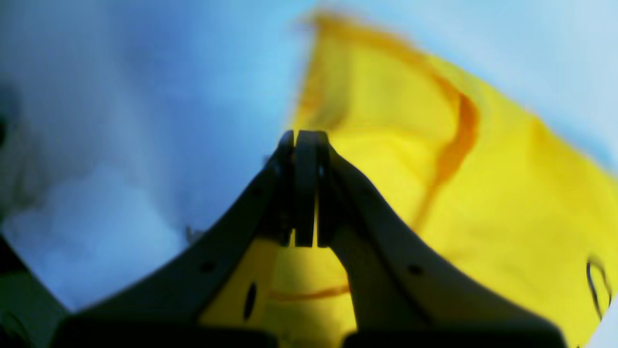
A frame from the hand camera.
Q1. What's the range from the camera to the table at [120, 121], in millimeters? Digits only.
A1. 242

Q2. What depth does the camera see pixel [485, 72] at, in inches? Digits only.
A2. 7.1

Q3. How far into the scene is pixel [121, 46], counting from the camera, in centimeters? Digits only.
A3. 23.8

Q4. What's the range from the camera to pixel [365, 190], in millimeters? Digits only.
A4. 83

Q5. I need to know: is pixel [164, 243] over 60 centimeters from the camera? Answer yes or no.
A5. No.

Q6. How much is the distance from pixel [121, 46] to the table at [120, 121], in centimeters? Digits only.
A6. 6.7

